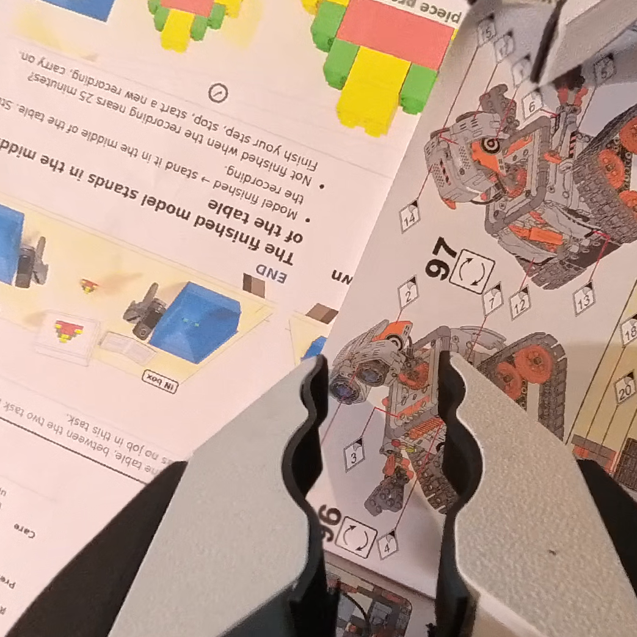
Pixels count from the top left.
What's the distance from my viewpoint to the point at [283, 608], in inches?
2.5 in.
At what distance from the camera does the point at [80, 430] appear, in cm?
17.6 cm.
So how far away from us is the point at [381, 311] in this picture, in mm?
155 mm.
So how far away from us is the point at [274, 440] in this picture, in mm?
98 mm.
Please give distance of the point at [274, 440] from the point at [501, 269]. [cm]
9.2 cm.
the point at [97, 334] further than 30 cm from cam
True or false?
False.
